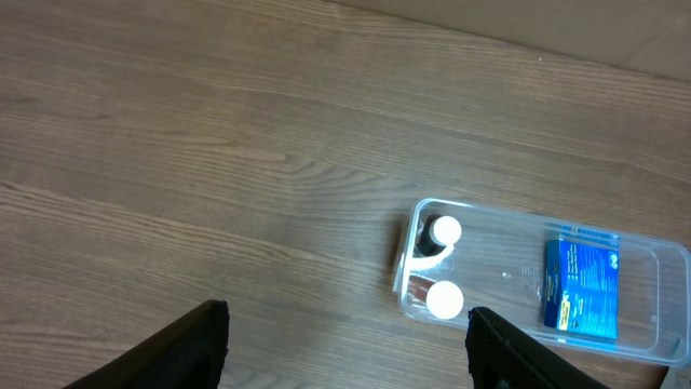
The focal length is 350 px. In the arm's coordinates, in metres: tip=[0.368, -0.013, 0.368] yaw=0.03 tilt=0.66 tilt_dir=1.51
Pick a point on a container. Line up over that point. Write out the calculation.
Container: at (490, 264)
Where the gripper would land: (325, 276)
Gap right in the image ≈ 0.226 m
Gap up in the image ≈ 0.018 m
Image right, in the arm's axes = (cos(yaw), sin(yaw)) = (cos(0.03), sin(0.03)) = (1.000, 0.030)
Image up, in the arm's axes = (-sin(yaw), cos(yaw)) = (-0.030, 1.000)
Move = gap right × image right + gap up × image up = 0.226 × (1.000, 0.030) + 0.018 × (-0.030, 1.000) = (0.225, 0.025) m
Target = tip + move = (0.368, -0.013) + (0.225, 0.025) = (0.593, 0.012) m
Length of the move = √(0.225² + 0.025²) = 0.226 m
Lined up already (within 0.02 m)? 0.226 ≥ 0.02, so no
